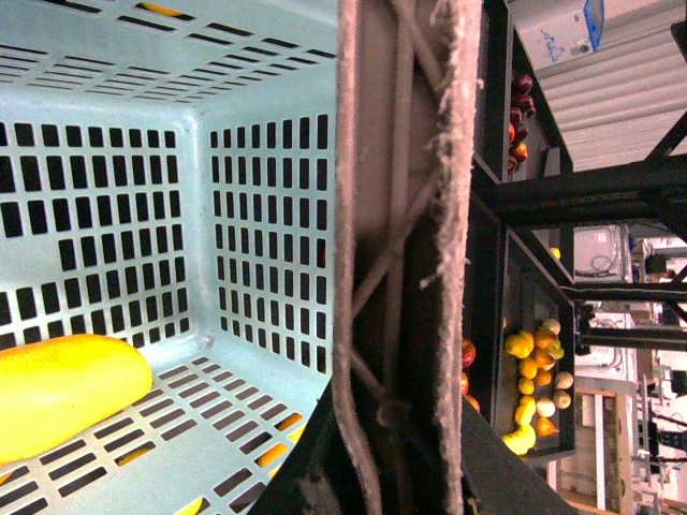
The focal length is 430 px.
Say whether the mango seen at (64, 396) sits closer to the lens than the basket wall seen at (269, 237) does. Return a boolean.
True
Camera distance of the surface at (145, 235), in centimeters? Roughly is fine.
33 cm.
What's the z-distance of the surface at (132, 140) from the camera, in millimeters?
305 mm.
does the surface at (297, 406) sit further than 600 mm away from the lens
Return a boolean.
False
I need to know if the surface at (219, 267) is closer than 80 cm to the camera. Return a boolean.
True
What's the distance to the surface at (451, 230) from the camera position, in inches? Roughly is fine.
3 in.
